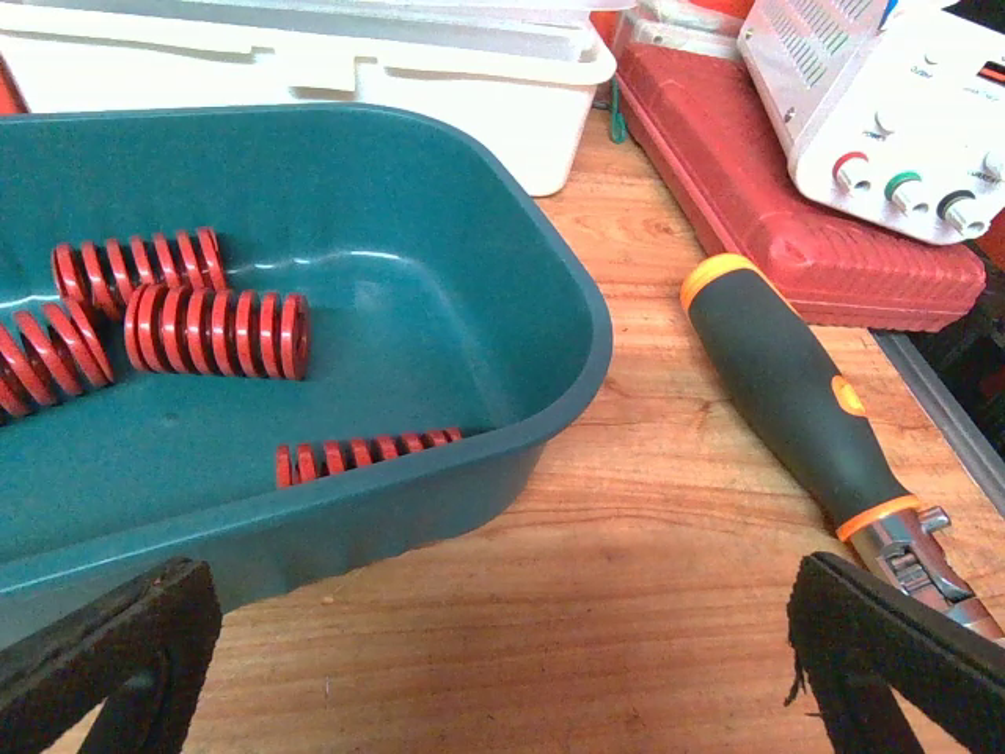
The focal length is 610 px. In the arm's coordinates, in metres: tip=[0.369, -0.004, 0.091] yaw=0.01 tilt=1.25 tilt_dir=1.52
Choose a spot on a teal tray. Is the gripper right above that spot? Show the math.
Teal tray: at (459, 314)
Where the gripper would land: (453, 724)
Gap right in the picture: about -0.008 m
Gap up in the picture: about 0.142 m
Picture right, in the arm's axes = (cos(yaw), sin(yaw)) = (cos(0.01), sin(0.01)) = (1.000, 0.010)
Picture up, in the arm's axes = (-sin(yaw), cos(yaw)) = (-0.010, 1.000)
Move = gap right * picture right + gap up * picture up = -0.008 * (1.000, 0.010) + 0.142 * (-0.010, 1.000) = (-0.009, 0.142) m
Goal = tip + move = (0.369, -0.004) + (-0.009, 0.142) = (0.360, 0.138) m
Distance to move = sqrt((-0.009)^2 + 0.142^2) = 0.142 m
Lined up (within 0.02 m)? 0.142 >= 0.02, so no
